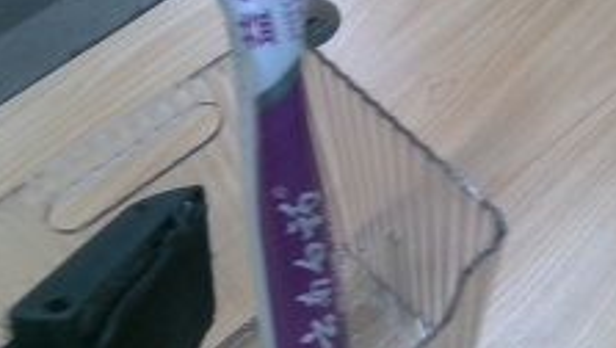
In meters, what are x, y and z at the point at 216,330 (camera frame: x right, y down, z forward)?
(-0.036, 0.063, 0.247)

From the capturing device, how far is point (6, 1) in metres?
1.464

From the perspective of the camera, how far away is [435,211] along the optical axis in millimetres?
159

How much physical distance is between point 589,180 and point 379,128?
14.1 centimetres

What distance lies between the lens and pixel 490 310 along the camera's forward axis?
228 millimetres

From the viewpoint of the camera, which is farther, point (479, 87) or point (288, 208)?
point (479, 87)

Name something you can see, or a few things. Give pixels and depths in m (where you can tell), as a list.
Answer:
- clear box (214, 307)
- clear holder (429, 307)
- toothpaste tube (285, 194): 0.150 m

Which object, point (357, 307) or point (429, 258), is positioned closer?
point (429, 258)

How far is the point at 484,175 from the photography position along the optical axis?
0.264 metres

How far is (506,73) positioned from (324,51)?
0.100 metres

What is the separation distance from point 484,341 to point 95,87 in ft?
0.823

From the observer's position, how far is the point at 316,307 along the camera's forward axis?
16.5 cm

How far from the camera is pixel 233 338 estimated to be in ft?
0.803

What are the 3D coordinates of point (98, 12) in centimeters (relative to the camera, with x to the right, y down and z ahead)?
(-44.9, -35.2, 137.8)

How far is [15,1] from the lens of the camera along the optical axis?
1454mm

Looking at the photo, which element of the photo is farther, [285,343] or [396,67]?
[396,67]

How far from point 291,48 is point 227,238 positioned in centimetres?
9.2

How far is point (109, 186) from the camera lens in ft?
0.553
